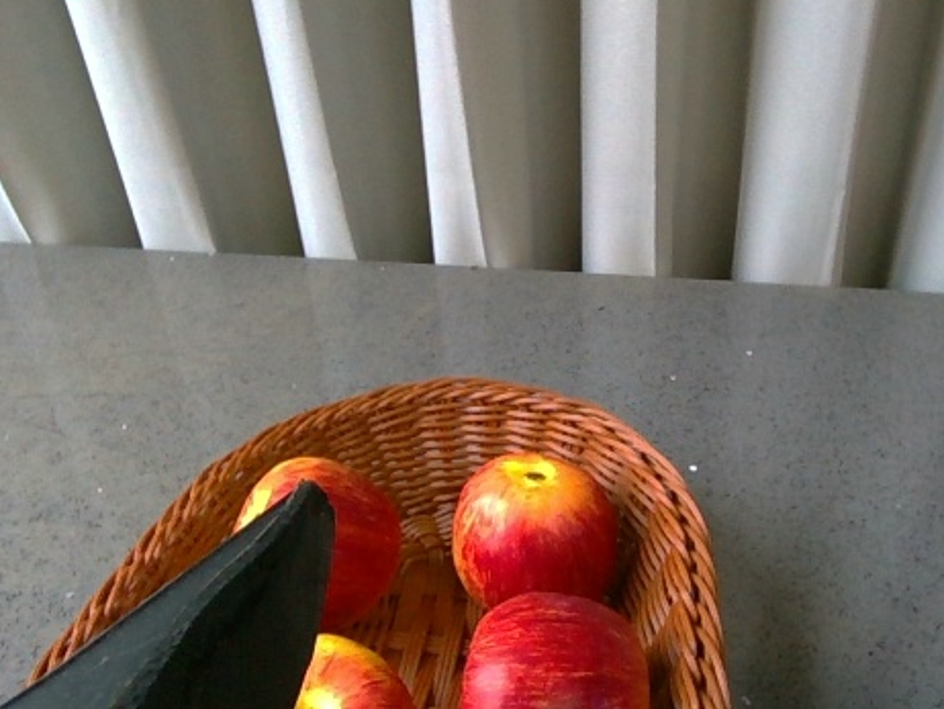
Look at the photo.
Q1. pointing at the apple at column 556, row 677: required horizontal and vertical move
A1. left: 1.7 centimeters and down: 15.1 centimeters

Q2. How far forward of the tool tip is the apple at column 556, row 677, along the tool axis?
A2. 9.2 centimeters

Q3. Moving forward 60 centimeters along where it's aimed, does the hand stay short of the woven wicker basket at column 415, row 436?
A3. nope

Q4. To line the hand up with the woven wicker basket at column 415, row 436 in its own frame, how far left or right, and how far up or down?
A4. left: 9.6 centimeters and down: 18.8 centimeters

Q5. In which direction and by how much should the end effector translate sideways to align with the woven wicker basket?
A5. left: 9.6 centimeters

